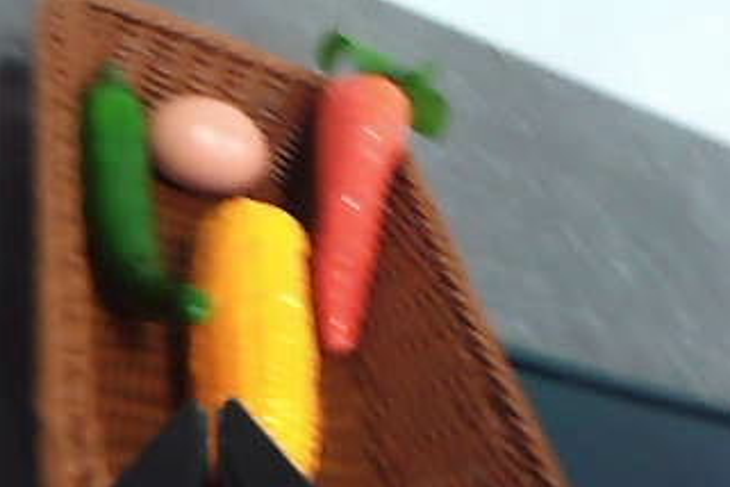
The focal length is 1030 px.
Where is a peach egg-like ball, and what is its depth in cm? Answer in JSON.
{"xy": [210, 144], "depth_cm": 46.1}
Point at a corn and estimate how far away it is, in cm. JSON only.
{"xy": [253, 326], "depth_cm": 36.1}
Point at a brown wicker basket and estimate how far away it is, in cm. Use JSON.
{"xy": [471, 485], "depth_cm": 38.1}
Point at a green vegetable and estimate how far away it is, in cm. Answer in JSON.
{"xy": [123, 201], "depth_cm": 40.9}
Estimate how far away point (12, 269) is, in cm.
40.6
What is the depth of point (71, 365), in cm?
29.5
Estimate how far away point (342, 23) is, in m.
0.772
